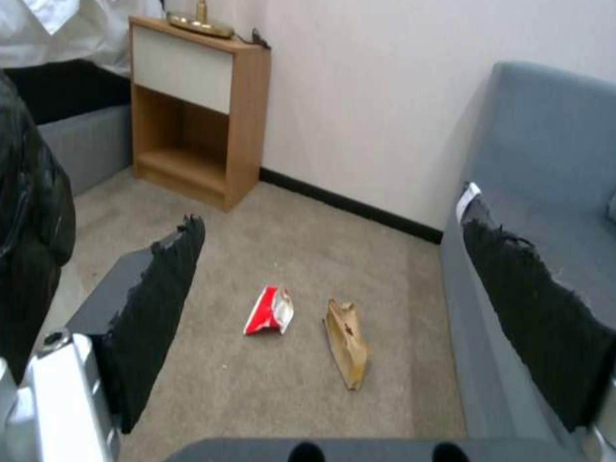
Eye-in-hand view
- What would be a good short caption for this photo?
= An open gripper faces two pieces of litter on a carpeted floor in a furnished room.
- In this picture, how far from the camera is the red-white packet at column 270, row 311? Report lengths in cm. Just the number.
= 82.8
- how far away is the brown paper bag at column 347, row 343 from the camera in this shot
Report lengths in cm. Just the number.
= 76.0
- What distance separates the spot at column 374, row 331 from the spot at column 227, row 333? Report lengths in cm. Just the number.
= 39.5
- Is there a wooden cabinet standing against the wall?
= Yes, a wooden cabinet stands against the wall.
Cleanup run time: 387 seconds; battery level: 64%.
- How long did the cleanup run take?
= The cleanup run took 387 seconds.
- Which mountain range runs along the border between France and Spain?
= The Pyrenees run along the border between France and Spain.
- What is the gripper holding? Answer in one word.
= Nothing
